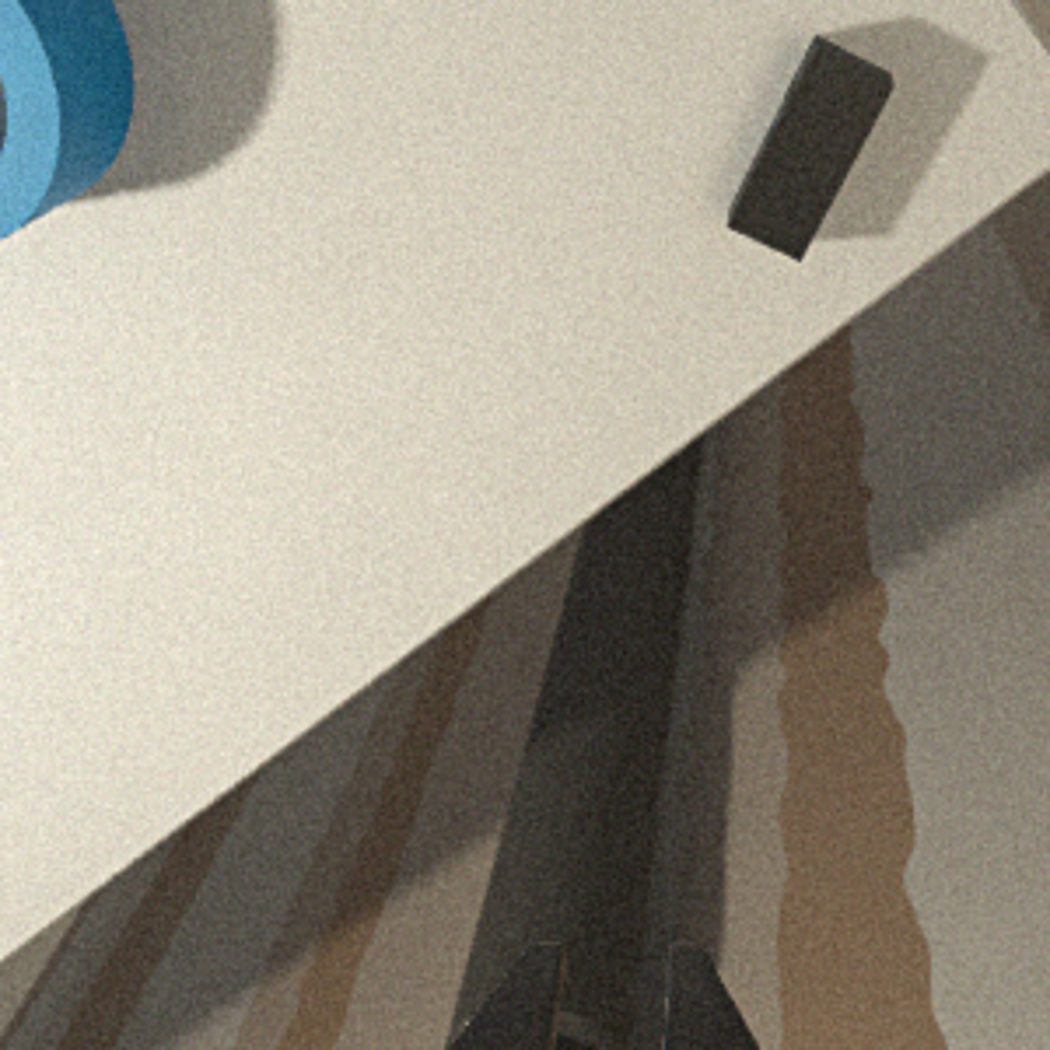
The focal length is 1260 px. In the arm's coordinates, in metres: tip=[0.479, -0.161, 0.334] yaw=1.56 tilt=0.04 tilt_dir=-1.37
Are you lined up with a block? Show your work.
Block: at (810, 148)
Spot straight below the gripper: (729, 156)
Offset right in the picture ≈ 0.025 m
Offset up in the picture ≈ 0.008 m
Picture right, in the arm's axes = (cos(yaw), sin(yaw)) = (cos(1.56), sin(1.56)) = (0.011, 1.000)
Picture up, in the arm's axes = (-sin(yaw), cos(yaw)) = (-1.000, 0.011)
Move = offset right × picture right + offset up × picture up = 0.025 × (0.011, 1.000) + 0.008 × (-1.000, 0.011) = (-0.008, 0.025) m
New position = tip + move = (0.479, -0.161) + (-0.008, 0.025) = (0.471, -0.136) m
Length of the move = √((-0.008)² + 0.025²) = 0.026 m
Lined up (within 0.02 m)? 0.026 ≥ 0.02, so no
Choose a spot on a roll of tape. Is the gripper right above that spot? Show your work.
Roll of tape: at (29, 33)
Spot straight below the gripper: (729, 156)
Offset right in the picture ≈ -0.197 m
Offset up in the picture ≈ 0.046 m
Picture right, in the arm's axes = (cos(yaw), sin(yaw)) = (cos(1.56), sin(1.56)) = (0.011, 1.000)
Picture up, in the arm's axes = (-sin(yaw), cos(yaw)) = (-1.000, 0.011)
Move = offset right × picture right + offset up × picture up = -0.197 × (0.011, 1.000) + 0.046 × (-1.000, 0.011) = (-0.048, -0.196) m
New position = tip + move = (0.479, -0.161) + (-0.048, -0.196) = (0.431, -0.357) m
Length of the move = √((-0.048)² + (-0.196)²) = 0.202 m
Lined up (within 0.02 m)? 0.202 ≥ 0.02, so no
